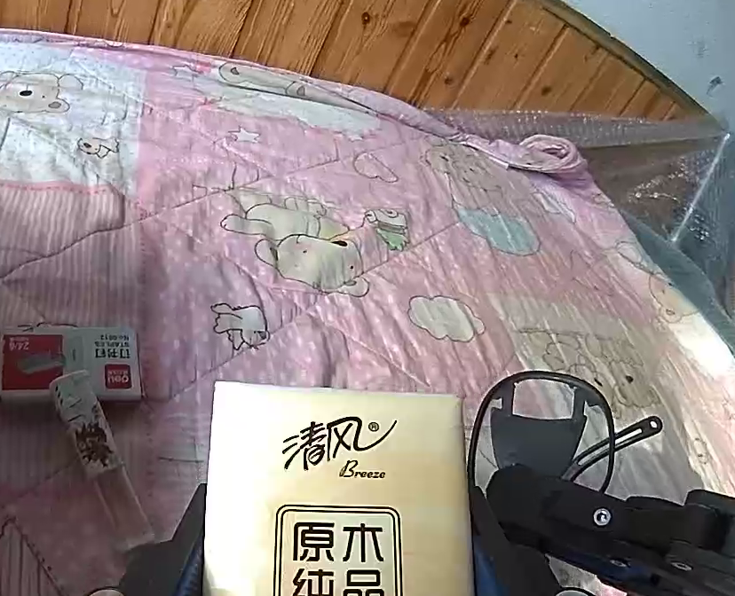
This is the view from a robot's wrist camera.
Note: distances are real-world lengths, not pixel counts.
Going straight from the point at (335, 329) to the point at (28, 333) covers 18.5 centimeters.
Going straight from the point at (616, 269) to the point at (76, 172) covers 59.0 centimeters.
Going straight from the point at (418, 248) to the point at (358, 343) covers 14.3 centimeters.
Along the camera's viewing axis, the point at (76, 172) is 34.1 centimeters out.
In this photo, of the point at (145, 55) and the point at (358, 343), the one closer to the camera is the point at (358, 343).
